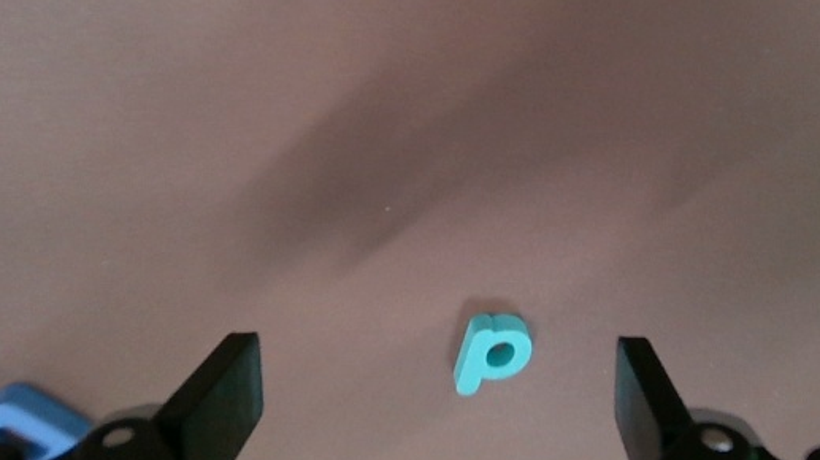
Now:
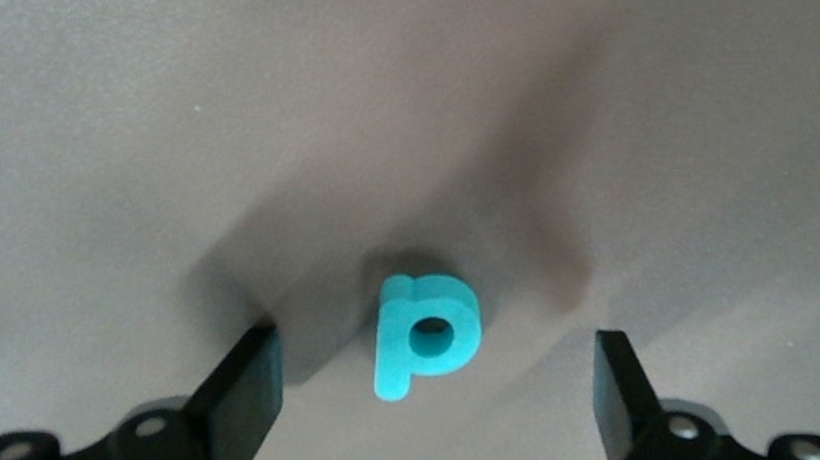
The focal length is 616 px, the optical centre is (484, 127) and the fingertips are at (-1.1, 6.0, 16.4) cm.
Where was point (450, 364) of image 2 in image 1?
[509, 371]
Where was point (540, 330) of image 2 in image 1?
[575, 345]
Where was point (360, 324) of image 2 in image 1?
[451, 343]
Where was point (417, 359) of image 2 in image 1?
[488, 368]
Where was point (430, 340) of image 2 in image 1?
[499, 356]
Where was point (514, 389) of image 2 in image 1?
[554, 390]
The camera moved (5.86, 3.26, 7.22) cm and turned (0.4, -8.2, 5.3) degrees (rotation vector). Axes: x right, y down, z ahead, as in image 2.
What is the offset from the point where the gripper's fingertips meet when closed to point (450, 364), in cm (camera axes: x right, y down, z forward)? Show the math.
In image 1: (509, 371)
Lens distortion: small
Corrected for the turn = (509, 371) rotated by (-0.4, 8.2, -5.3) degrees = (622, 373)
Parallax in x = 622 − 450 = 172 px
Pixels from centre = 622 − 484 = 138 px
Depth = (focal length × move right − pixels from centre × move ahead) ÷ parallax = (616 × 5.86 − 138 × 7.22) ÷ 172 = (3609.76 − 996.36) ÷ 172 = 2613.4 ÷ 172 = 15.2 cm
Right of the camera = (x − centre x) × depth ÷ focal length = (450 − 484) × 15.2 ÷ 616 = -0.8 cm
Down from the camera = (y − centre y) × depth ÷ focal length = (364 − 127) × 15.2 ÷ 616 = 5.8 cm
Offset = (right, down, depth) − fingertips = (-0.8, 5.8, 15.2) − (-1.1, 6.0, 16.4) = (0.3, -0.2, -1.2) cm
Is that point where the fingertips would close? yes
